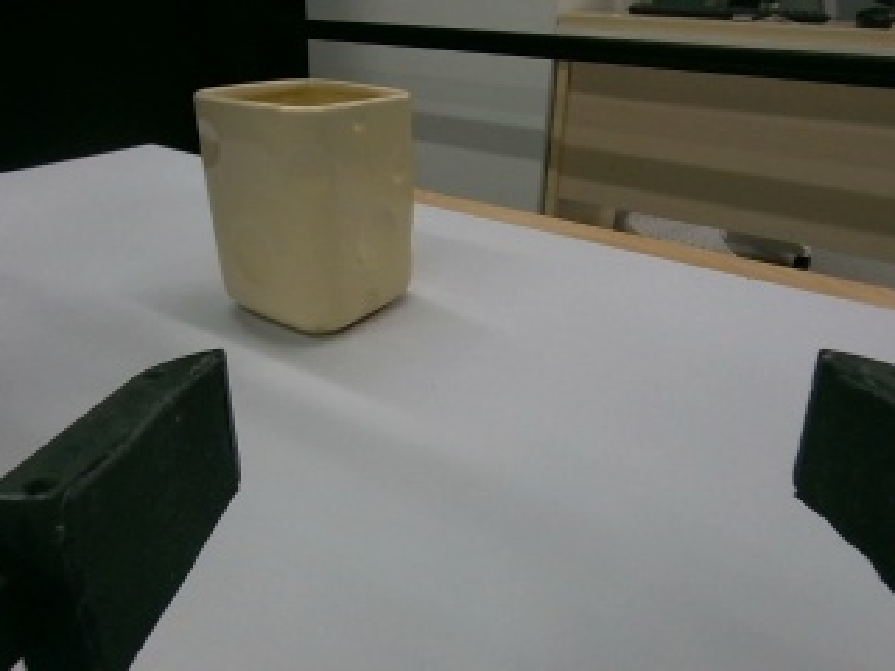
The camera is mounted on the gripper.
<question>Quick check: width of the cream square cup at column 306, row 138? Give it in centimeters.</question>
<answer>It's about 9.7 centimeters across.</answer>
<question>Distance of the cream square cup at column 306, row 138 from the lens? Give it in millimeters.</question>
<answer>Approximately 249 millimeters.</answer>
